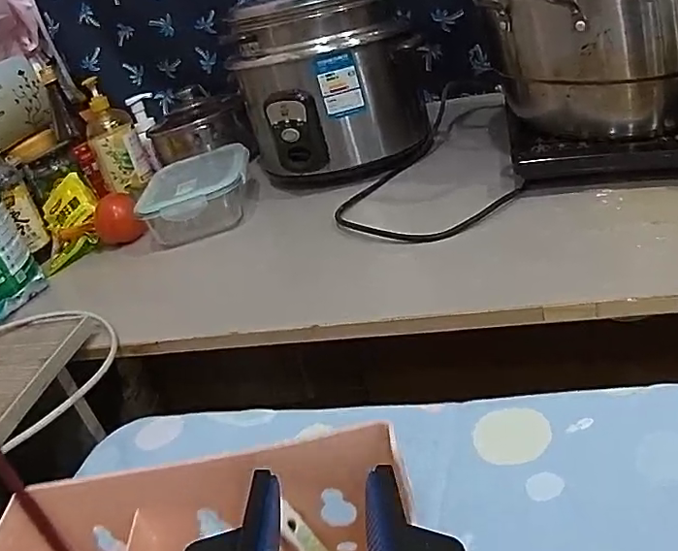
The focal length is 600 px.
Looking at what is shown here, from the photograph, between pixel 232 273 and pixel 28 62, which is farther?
pixel 28 62

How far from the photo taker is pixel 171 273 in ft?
2.30

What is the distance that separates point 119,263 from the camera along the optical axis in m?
0.78

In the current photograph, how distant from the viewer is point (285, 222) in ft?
2.42

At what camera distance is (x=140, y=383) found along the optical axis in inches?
27.77

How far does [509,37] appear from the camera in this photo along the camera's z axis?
60.3cm

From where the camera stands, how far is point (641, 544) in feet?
0.93

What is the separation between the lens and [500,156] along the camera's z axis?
0.76 metres

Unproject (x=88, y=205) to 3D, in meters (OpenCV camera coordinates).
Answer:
(-0.390, -0.117, 0.884)

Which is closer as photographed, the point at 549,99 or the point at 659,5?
the point at 659,5

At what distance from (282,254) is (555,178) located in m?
0.32

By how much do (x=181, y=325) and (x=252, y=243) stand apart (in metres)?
0.16

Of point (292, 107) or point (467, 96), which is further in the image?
point (467, 96)

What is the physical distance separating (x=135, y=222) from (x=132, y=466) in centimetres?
43.7

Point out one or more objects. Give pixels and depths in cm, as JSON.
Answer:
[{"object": "pink utensil holder", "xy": [144, 534], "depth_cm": 25.0}, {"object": "white utensil", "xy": [308, 544], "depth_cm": 24.1}, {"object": "dark red chopstick", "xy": [1, 461], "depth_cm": 24.1}]

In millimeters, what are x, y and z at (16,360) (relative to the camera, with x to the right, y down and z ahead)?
(-333, 81, 555)

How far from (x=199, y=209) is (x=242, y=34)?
23.7 cm

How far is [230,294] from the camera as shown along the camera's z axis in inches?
23.93
